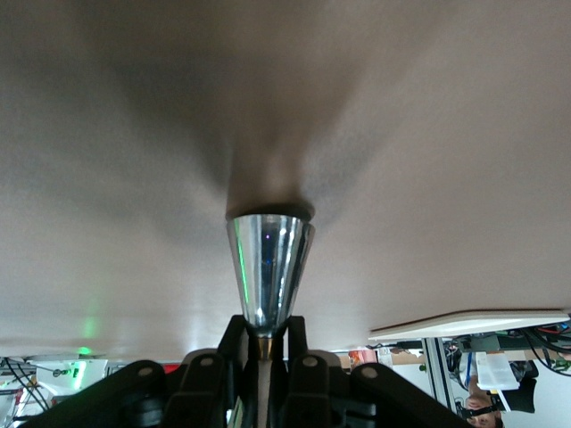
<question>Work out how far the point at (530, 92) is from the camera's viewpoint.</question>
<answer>9.1 centimetres</answer>
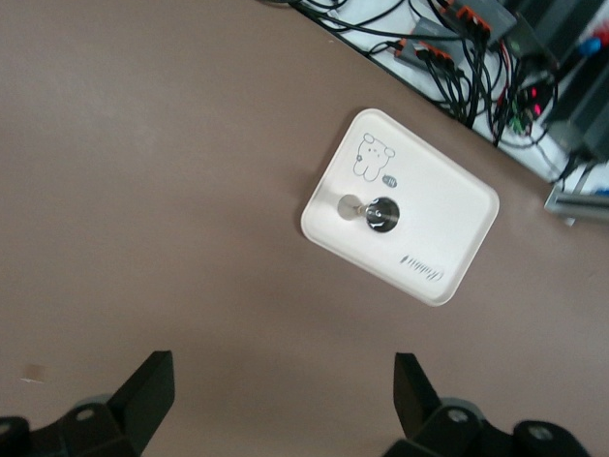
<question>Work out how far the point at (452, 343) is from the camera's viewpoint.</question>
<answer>67.4 centimetres</answer>
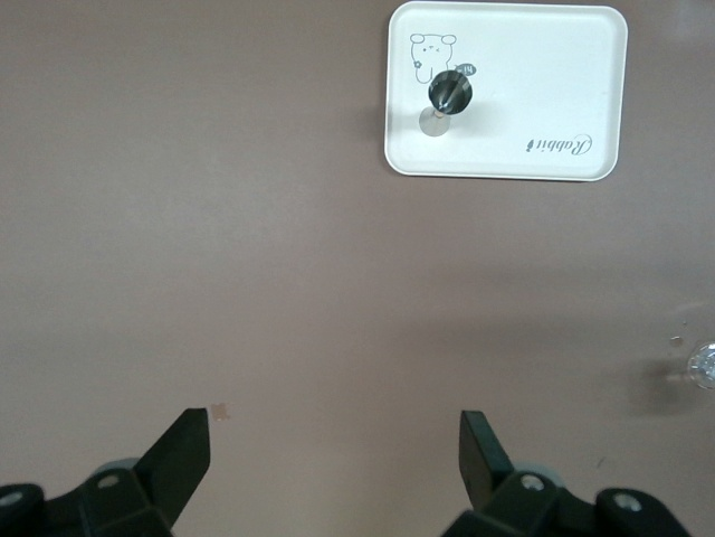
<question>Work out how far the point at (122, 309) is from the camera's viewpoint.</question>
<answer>60.3 centimetres</answer>
